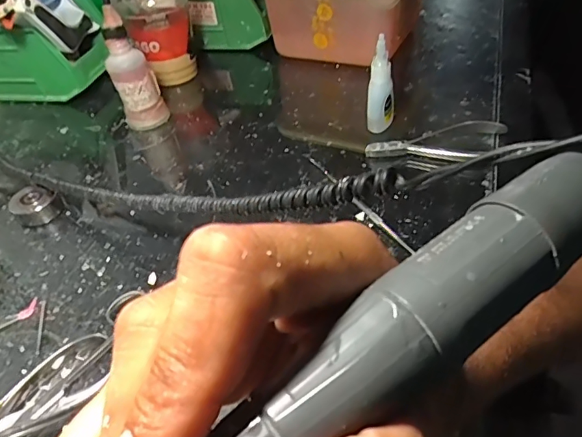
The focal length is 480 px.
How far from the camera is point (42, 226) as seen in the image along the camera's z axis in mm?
415

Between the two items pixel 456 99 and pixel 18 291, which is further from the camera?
pixel 456 99

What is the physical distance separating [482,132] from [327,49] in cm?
22.1

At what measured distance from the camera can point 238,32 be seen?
618 mm

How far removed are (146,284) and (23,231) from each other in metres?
0.14

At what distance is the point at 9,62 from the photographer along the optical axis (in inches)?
22.01

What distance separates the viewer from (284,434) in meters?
0.09

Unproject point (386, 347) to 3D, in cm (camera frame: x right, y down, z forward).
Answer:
(2.0, 2.6, 9.7)

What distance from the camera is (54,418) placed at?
0.27m

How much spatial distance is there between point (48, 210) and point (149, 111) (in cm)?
14.4

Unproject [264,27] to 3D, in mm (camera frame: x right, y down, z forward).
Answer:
(-32, -239, 600)

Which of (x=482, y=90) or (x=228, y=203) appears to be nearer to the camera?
(x=228, y=203)

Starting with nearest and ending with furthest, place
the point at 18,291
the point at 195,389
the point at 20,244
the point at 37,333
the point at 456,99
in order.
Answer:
the point at 195,389
the point at 37,333
the point at 18,291
the point at 20,244
the point at 456,99

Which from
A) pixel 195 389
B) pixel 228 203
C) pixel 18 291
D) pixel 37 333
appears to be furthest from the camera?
pixel 18 291

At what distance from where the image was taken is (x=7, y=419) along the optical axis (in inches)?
11.06

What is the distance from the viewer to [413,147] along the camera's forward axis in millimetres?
407

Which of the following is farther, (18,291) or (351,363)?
(18,291)

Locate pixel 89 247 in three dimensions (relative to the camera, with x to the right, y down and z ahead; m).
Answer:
(-0.159, 0.023, 0.387)

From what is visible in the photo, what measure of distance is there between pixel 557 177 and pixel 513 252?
0.03m

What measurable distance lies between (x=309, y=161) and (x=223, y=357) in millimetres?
349

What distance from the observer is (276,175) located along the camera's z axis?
0.42 meters

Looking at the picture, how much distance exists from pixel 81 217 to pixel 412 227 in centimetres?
27.7

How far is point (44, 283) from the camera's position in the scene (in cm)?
36.4
